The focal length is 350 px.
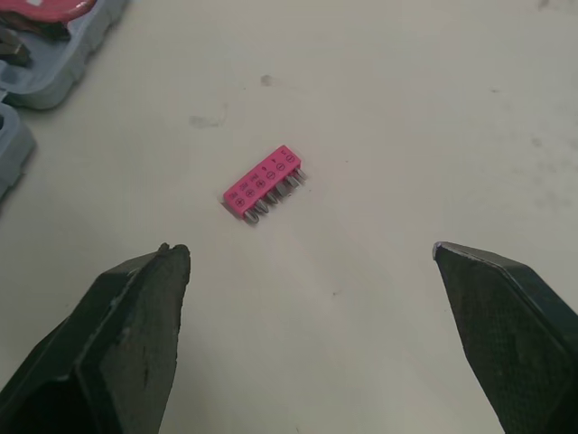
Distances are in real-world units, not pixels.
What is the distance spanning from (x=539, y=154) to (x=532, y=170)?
0.51 inches

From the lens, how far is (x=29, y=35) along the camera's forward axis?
0.213m

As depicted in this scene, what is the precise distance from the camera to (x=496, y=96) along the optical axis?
22.1 cm

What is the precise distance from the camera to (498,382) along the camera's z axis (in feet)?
0.234

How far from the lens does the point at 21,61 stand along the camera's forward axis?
0.675 ft

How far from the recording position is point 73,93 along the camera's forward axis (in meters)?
0.208

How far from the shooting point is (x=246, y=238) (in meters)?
0.179

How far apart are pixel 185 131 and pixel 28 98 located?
8.7 centimetres

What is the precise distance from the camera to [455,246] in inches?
3.65

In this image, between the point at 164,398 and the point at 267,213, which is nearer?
the point at 164,398

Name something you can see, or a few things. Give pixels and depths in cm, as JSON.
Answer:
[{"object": "bit holder", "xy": [262, 184], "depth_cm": 18.5}]

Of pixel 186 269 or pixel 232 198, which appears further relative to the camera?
pixel 232 198

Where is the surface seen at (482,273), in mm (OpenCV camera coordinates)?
(41, 12, 75)

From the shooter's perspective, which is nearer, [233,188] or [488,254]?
[488,254]

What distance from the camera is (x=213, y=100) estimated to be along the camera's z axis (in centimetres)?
20.9

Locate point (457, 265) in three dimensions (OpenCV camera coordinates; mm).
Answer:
(41, 12, 87)

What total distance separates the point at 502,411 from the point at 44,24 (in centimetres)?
28.3
